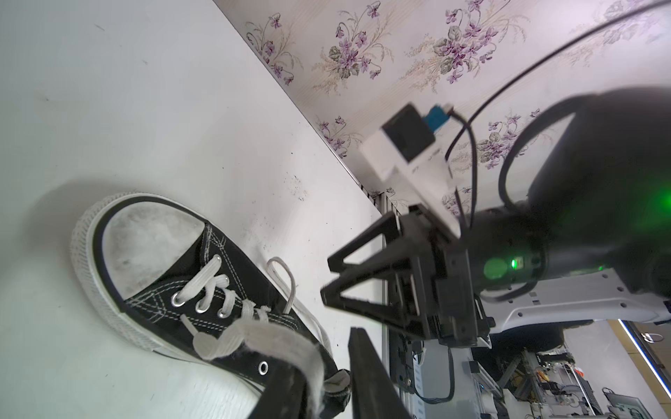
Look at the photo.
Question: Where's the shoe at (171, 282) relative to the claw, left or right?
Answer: left

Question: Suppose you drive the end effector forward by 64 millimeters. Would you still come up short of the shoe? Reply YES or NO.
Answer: NO

